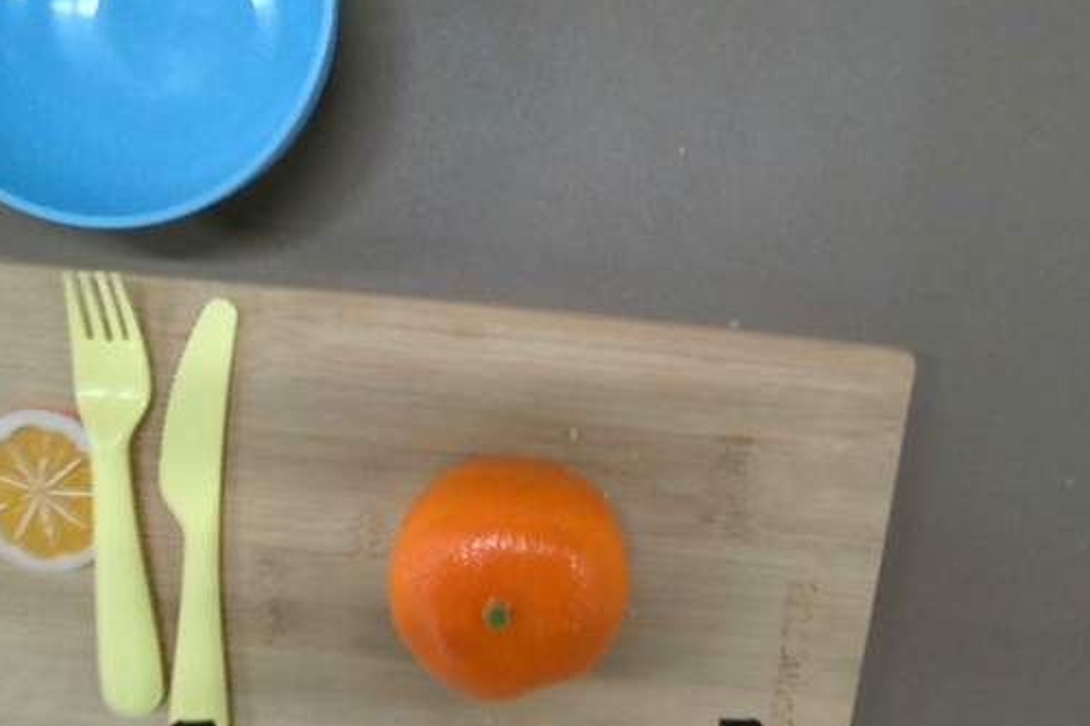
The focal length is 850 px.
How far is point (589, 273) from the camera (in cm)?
29.1
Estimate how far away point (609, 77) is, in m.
0.28
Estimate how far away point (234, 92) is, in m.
0.27
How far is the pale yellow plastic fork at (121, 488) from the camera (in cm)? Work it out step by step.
True span ≈ 15.8 cm
Edge pixels: (102, 272), (142, 715)
Apparent span = sqrt((142 - 102)^2 + (715 - 272)^2) = 445 px
Distance from the camera = focal length * true span / apparent span = 850 * 15.8 / 445 = 30.2 cm
